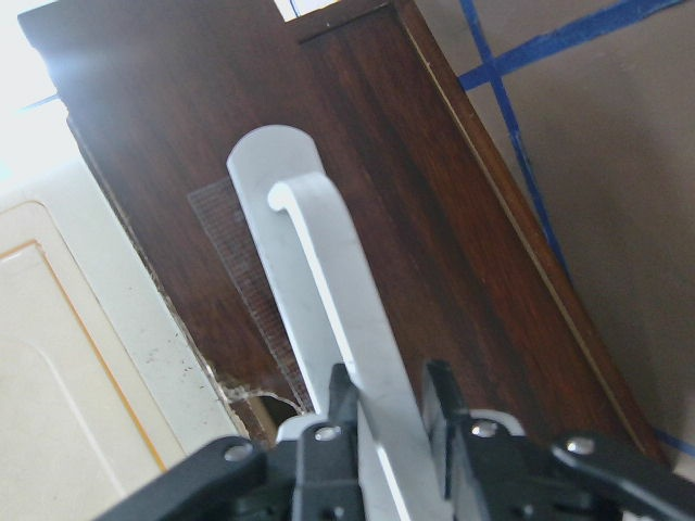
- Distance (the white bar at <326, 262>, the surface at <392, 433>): 2.0in
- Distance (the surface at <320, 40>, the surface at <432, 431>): 9.1in
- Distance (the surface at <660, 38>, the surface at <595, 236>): 4.3in
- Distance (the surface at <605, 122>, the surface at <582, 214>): 2.3in
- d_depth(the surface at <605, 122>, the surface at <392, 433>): 3.5in
